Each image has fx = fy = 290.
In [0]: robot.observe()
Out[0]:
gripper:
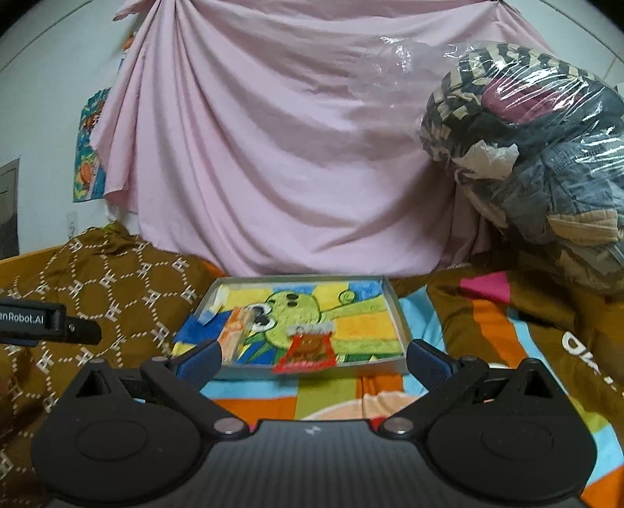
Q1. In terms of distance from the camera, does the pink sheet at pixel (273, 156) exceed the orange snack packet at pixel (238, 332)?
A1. yes

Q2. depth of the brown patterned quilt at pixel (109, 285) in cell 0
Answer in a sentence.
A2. Relative to the camera, the brown patterned quilt at pixel (109, 285) in cell 0 sits at a depth of 42.4 centimetres.

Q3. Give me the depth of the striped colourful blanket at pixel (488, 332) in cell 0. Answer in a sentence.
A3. The distance between the lens and the striped colourful blanket at pixel (488, 332) in cell 0 is 37.1 centimetres.

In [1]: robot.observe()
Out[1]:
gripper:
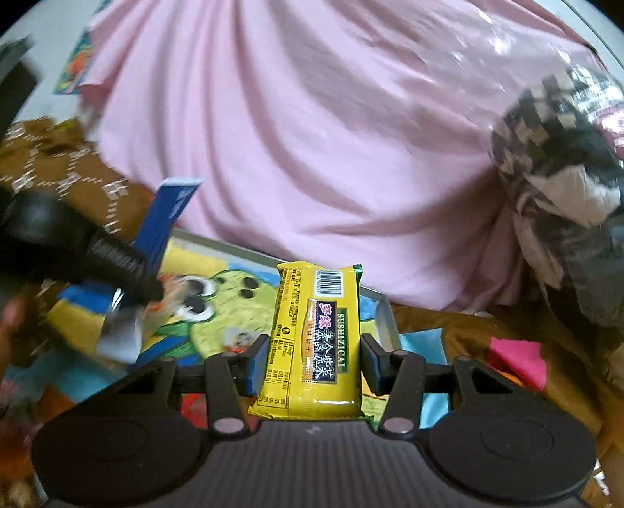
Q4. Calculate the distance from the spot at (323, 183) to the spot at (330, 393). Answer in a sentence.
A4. In the real scene, the spot at (323, 183) and the spot at (330, 393) are separated by 35.6 centimetres, point to point.

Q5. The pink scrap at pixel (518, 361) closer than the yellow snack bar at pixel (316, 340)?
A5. no

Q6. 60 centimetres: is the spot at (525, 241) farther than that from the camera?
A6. no

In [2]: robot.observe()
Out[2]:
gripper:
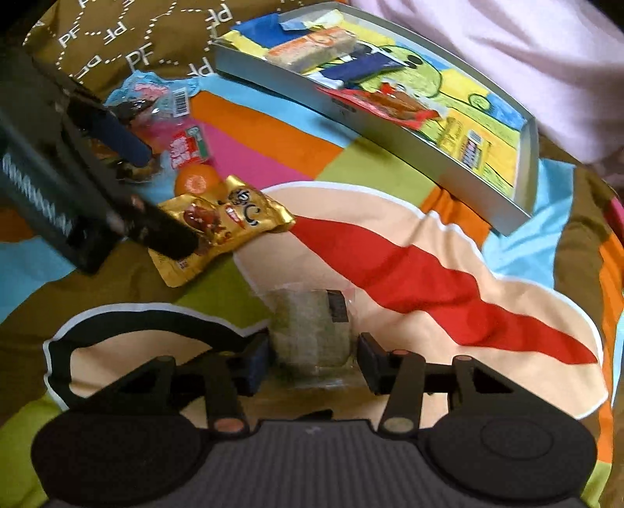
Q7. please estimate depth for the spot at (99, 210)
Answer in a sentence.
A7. The spot at (99, 210) appears at a camera distance of 7.2 centimetres.

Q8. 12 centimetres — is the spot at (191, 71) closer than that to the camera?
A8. no

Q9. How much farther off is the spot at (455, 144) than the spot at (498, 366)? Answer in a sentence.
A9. The spot at (455, 144) sits deeper in the scene than the spot at (498, 366), by 8.0 centimetres.

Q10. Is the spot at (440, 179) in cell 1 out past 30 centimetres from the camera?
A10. yes

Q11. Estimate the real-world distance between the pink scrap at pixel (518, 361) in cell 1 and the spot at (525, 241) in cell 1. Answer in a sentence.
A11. Going straight from the pink scrap at pixel (518, 361) in cell 1 to the spot at (525, 241) in cell 1 covers 19.1 centimetres.

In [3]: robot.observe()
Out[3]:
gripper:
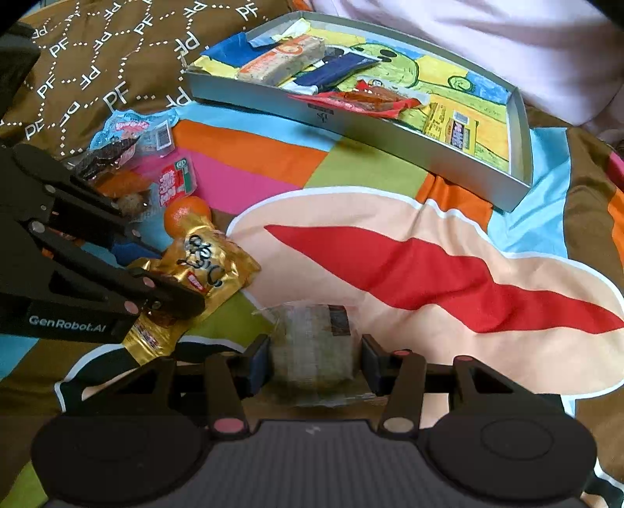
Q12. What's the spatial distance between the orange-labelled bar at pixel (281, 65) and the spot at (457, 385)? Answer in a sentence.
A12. The orange-labelled bar at pixel (281, 65) and the spot at (457, 385) are 30.5 centimetres apart.

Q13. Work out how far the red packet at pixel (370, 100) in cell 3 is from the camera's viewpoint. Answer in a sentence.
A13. The red packet at pixel (370, 100) in cell 3 sits 20.8 centimetres from the camera.

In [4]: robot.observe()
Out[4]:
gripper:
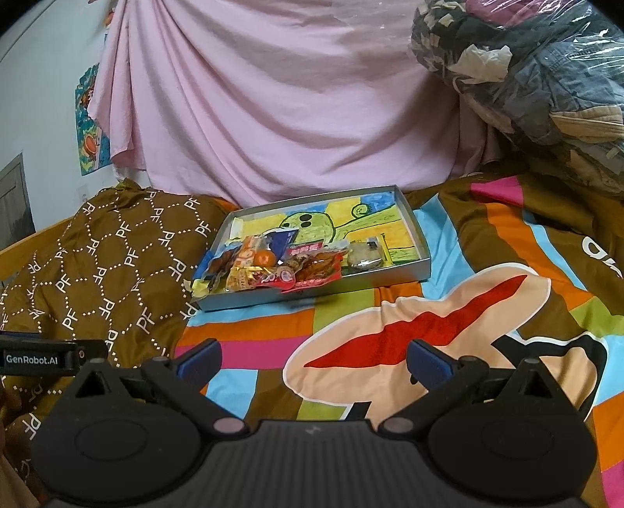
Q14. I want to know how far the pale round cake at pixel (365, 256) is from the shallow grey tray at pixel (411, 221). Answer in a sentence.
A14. distance from the pale round cake at pixel (365, 256) to the shallow grey tray at pixel (411, 221) is roughly 13.9 centimetres

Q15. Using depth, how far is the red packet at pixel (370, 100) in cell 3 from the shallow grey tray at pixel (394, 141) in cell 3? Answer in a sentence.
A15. The shallow grey tray at pixel (394, 141) in cell 3 lies at a distance from the red packet at pixel (370, 100) in cell 3 of about 4.2 centimetres.

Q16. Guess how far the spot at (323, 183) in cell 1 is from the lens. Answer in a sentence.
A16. The range from the camera to the spot at (323, 183) in cell 1 is 42.3 centimetres.

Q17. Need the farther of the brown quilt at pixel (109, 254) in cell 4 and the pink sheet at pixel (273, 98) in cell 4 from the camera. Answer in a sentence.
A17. Given the brown quilt at pixel (109, 254) in cell 4 and the pink sheet at pixel (273, 98) in cell 4, the farther one from the lens is the pink sheet.

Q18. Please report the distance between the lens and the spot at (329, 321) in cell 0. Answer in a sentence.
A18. The spot at (329, 321) in cell 0 appears at a camera distance of 49.2 centimetres.

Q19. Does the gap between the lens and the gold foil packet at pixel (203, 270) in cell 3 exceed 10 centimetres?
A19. yes

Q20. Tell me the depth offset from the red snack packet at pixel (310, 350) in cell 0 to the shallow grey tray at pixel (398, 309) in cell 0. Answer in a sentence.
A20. Behind the red snack packet at pixel (310, 350) in cell 0, at a greater camera distance, sits the shallow grey tray at pixel (398, 309) in cell 0, by 8.2 centimetres.

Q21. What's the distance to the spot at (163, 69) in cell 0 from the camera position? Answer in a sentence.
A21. The spot at (163, 69) in cell 0 appears at a camera distance of 53.0 centimetres.

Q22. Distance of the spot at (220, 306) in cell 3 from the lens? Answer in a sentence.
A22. The camera is separated from the spot at (220, 306) in cell 3 by 17.2 centimetres.

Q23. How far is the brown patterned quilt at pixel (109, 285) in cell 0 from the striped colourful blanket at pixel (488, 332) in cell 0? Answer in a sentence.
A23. Going straight from the brown patterned quilt at pixel (109, 285) in cell 0 to the striped colourful blanket at pixel (488, 332) in cell 0 covers 63.2 centimetres.

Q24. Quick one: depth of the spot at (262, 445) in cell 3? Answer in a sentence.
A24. From the lens, the spot at (262, 445) in cell 3 is about 5.0 centimetres away.

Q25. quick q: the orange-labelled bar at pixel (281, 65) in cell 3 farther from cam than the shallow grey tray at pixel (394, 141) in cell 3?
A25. yes

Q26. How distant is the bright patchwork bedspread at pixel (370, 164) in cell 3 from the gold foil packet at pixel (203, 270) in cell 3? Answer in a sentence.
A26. Taking depth into account, the gold foil packet at pixel (203, 270) in cell 3 and the bright patchwork bedspread at pixel (370, 164) in cell 3 are 15.1 centimetres apart.

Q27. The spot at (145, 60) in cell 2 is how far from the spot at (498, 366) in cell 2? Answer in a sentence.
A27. As the crow flies, the spot at (498, 366) in cell 2 to the spot at (145, 60) in cell 2 is 42.0 centimetres.

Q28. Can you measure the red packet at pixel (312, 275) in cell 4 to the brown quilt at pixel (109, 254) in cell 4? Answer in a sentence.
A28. The red packet at pixel (312, 275) in cell 4 and the brown quilt at pixel (109, 254) in cell 4 are 37.5 centimetres apart.

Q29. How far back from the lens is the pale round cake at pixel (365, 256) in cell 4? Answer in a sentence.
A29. The distance from the camera to the pale round cake at pixel (365, 256) in cell 4 is 37.8 centimetres.

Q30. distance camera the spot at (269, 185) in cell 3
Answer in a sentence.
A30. The camera depth at the spot at (269, 185) in cell 3 is 21.8 centimetres.

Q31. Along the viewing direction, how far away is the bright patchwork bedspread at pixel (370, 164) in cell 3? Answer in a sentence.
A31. The bright patchwork bedspread at pixel (370, 164) in cell 3 appears at a camera distance of 21.8 centimetres.

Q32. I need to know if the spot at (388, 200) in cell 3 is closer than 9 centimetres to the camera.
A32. no

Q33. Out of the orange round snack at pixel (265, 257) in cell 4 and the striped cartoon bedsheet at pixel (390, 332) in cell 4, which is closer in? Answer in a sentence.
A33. Of the two, the orange round snack at pixel (265, 257) in cell 4 and the striped cartoon bedsheet at pixel (390, 332) in cell 4, the one nearest the camera is the striped cartoon bedsheet.

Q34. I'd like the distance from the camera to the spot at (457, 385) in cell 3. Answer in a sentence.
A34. The z-distance from the camera to the spot at (457, 385) in cell 3 is 7.3 centimetres.

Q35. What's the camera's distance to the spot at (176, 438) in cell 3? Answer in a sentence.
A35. In camera coordinates, the spot at (176, 438) in cell 3 has a depth of 4.7 centimetres.

